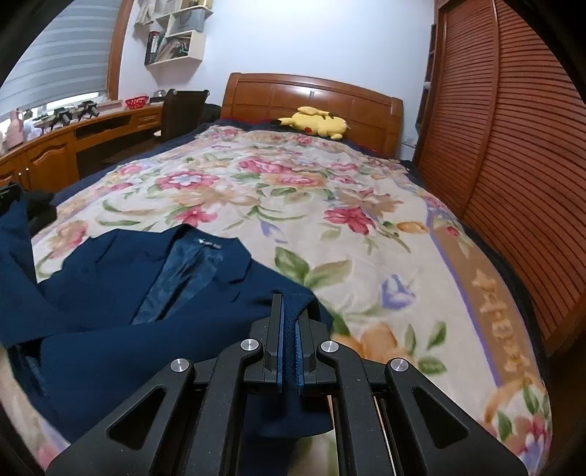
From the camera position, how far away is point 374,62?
4.259ft

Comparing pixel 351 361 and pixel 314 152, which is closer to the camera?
pixel 351 361

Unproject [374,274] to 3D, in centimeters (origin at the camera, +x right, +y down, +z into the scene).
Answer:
(16.4, 5.9, 39.5)

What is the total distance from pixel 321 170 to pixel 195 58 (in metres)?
1.736

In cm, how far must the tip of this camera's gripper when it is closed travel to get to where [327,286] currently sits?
24.1

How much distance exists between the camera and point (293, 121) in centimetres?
141.9

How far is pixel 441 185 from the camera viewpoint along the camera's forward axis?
3.143 ft

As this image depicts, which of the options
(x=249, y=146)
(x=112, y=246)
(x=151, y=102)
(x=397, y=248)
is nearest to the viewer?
(x=112, y=246)

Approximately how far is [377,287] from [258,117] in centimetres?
171.0

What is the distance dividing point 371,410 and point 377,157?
161.6cm

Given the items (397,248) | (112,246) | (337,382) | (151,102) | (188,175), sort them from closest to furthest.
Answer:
1. (337,382)
2. (112,246)
3. (397,248)
4. (188,175)
5. (151,102)

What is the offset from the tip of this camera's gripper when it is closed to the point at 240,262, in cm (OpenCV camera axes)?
(-7.5, -0.5, 22.9)

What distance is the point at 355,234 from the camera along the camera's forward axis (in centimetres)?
50.5

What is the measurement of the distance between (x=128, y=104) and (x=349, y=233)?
2.069 meters

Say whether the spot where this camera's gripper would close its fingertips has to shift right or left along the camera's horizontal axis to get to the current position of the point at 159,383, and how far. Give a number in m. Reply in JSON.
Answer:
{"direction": "left", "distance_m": 0.042}

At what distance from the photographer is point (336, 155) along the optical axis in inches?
49.27

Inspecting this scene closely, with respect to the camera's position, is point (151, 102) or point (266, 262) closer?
point (266, 262)

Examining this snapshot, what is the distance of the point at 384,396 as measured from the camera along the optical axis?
0.061 metres

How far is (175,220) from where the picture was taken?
471 mm

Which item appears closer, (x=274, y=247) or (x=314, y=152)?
(x=274, y=247)

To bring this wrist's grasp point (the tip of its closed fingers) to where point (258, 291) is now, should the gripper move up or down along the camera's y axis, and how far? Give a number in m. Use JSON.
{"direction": "down", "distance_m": 0.033}

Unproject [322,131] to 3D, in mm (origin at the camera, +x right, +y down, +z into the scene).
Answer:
(247, -761, 1405)

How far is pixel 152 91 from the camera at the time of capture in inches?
64.03

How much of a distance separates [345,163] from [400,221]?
2.206 feet

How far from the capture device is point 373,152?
146.3 cm

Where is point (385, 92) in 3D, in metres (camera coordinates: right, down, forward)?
(0.816, -1.236, 1.425)

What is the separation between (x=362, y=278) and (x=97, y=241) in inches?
20.01
